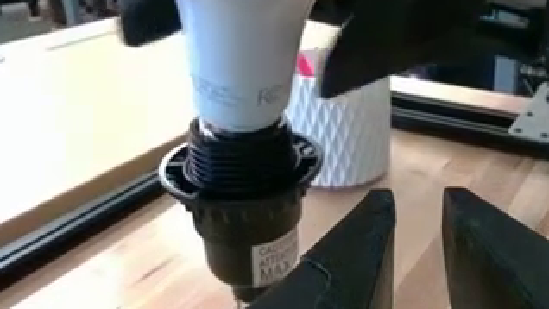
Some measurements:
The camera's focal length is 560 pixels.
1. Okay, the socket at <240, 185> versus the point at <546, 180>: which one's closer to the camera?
The socket at <240, 185> is the nearer one.
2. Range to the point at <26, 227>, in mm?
Estimated at 642 mm.
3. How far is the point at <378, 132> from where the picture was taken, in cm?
56 cm, roughly.
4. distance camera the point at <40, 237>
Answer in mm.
Roughly 529 mm from the viewpoint.
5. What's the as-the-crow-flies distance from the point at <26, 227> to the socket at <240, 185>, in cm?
That's roughly 51 cm.
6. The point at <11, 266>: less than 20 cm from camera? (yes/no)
No.
